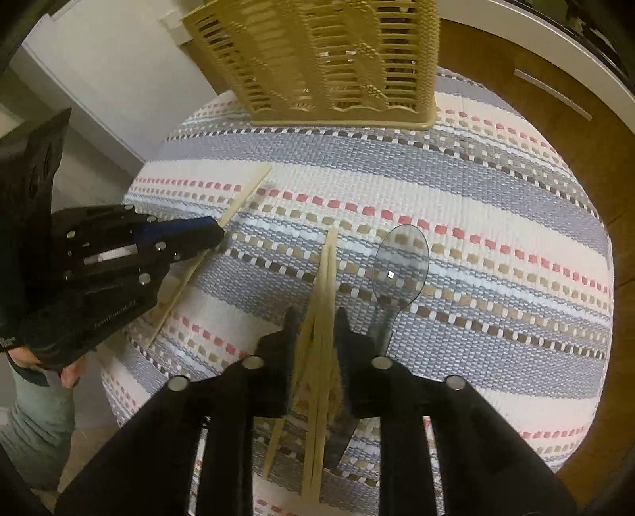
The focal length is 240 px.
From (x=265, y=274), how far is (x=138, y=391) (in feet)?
0.618

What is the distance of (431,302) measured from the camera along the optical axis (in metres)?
0.136

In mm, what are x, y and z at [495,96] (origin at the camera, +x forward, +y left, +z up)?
(160, -188, 170)

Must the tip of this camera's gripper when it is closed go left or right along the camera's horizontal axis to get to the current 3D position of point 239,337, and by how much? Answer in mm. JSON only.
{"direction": "left", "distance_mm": 55}

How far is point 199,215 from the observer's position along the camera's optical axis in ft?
0.672

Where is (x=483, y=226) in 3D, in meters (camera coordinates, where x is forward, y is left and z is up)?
(0.138, -0.114, 0.022)

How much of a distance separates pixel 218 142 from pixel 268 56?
0.126 metres

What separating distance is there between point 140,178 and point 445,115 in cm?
37.1

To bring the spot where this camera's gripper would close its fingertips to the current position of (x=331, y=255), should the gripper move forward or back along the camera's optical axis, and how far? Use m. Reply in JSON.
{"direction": "forward", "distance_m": 0.026}

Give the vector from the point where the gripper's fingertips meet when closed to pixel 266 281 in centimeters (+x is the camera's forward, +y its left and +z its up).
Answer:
(3.9, 3.6, 2.1)

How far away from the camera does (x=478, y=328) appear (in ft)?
0.404

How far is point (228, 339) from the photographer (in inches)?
6.42

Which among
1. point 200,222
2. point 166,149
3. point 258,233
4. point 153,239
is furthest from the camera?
point 166,149

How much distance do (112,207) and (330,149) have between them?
7.11 inches

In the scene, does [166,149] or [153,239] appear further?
[166,149]

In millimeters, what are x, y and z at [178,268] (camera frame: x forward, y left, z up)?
(194, 123, -9)

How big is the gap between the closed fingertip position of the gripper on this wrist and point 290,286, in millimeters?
42

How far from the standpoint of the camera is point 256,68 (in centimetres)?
14.5

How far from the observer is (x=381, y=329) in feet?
0.460

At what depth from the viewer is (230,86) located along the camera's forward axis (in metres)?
0.172

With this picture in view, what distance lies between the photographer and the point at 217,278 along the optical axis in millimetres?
180

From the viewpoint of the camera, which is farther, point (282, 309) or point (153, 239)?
point (282, 309)

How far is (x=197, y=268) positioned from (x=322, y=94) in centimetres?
17.5

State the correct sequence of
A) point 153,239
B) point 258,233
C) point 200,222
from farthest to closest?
1. point 258,233
2. point 200,222
3. point 153,239

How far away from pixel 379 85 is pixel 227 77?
12.8 centimetres

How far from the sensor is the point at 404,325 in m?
0.137
